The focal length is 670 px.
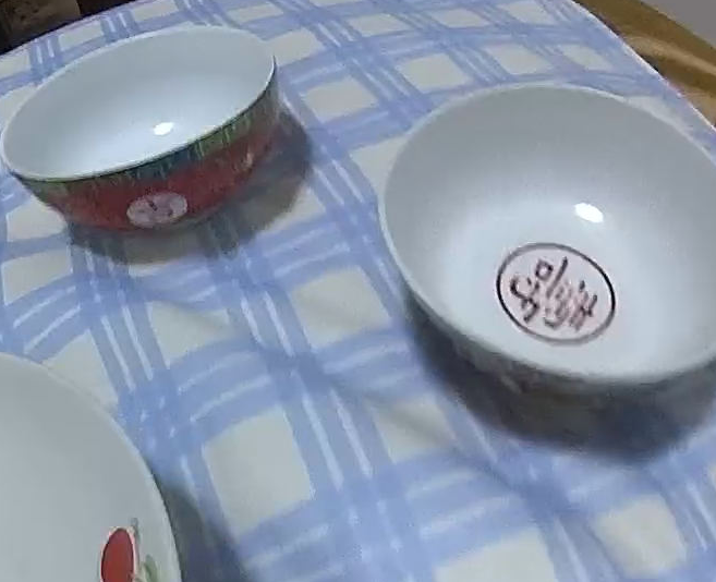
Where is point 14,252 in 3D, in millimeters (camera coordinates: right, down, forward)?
(-139, -21, 253)

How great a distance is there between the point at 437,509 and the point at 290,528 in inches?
1.55

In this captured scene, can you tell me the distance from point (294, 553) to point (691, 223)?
0.163m

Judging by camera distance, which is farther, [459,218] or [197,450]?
[459,218]

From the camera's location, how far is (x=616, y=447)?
188 millimetres

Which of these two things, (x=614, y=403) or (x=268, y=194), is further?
(x=268, y=194)

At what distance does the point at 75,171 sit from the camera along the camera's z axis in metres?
0.264

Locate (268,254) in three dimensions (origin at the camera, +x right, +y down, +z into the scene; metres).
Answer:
(-0.032, -0.013, 0.248)

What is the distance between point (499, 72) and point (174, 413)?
0.767 ft

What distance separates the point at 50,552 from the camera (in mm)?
131

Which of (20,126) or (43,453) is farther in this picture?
(20,126)

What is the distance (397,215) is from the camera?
199mm

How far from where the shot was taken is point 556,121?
22.5cm

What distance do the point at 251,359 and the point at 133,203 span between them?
7.1cm

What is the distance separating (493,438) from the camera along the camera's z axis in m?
0.192

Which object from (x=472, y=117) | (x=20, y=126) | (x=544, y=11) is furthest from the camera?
(x=544, y=11)

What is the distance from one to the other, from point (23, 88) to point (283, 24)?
15.7cm

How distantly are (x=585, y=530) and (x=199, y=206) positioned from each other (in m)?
0.165

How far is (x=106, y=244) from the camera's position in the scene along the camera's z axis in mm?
259

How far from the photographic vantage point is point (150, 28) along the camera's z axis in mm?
385

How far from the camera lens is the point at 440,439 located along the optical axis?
0.608 ft

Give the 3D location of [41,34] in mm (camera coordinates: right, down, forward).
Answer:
(-694, -663, 1428)

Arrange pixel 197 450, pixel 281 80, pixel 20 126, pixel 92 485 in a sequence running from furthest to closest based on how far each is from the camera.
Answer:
1. pixel 281 80
2. pixel 20 126
3. pixel 197 450
4. pixel 92 485
